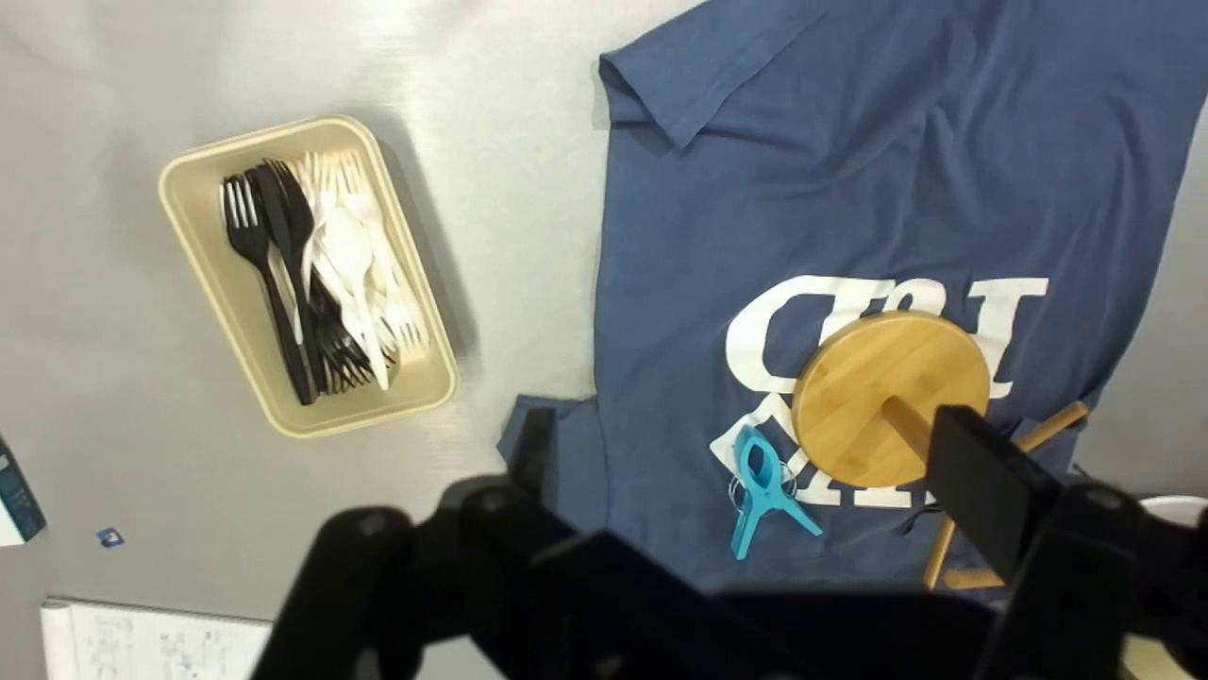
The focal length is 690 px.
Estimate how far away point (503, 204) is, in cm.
52.9
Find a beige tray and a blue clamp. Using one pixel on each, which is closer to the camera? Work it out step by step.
Beige tray: pixel (362, 407), depth ~ 55.5 cm
Blue clamp: pixel (765, 497), depth ~ 62.2 cm
Compare the depths: 55.5 < 62.2
Closer to the camera: beige tray
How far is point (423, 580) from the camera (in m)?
0.111
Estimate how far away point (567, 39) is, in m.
0.486
